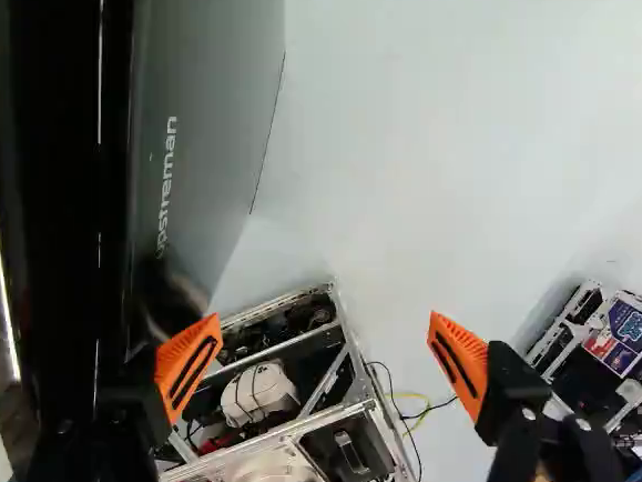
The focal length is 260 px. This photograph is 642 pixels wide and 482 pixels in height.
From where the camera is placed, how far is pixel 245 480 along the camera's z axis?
49.7 cm

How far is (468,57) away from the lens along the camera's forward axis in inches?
31.35

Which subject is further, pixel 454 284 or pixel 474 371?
pixel 454 284

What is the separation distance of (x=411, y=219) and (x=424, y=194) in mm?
93

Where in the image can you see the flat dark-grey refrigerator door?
(215, 96)

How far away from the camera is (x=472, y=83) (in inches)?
32.47

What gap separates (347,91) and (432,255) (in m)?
0.65

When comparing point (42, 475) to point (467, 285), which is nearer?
point (42, 475)

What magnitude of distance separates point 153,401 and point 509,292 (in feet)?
4.56

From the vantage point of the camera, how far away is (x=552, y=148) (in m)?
0.93

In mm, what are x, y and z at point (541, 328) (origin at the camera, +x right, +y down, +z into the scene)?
(1091, 431, 1252)

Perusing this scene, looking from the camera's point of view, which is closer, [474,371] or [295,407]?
[474,371]

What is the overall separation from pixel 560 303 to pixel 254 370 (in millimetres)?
1420

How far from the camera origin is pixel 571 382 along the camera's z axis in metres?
1.12

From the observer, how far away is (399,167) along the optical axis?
890 mm

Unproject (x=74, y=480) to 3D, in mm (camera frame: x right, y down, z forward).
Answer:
(-84, 81, 81)

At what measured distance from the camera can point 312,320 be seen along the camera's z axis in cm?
90.9

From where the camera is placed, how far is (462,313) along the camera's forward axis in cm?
115.6
